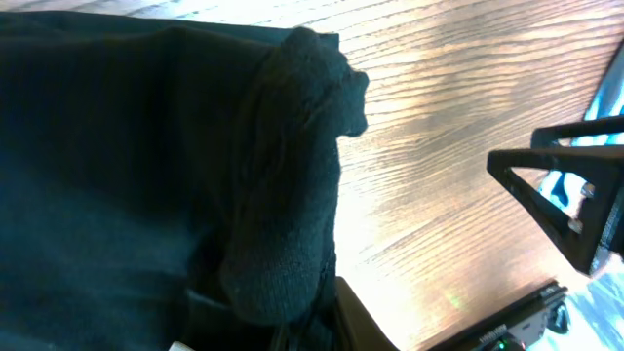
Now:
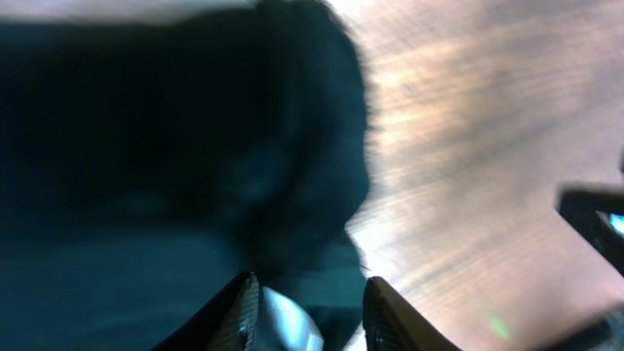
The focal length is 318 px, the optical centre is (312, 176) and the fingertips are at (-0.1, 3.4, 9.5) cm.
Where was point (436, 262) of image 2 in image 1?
[403, 232]
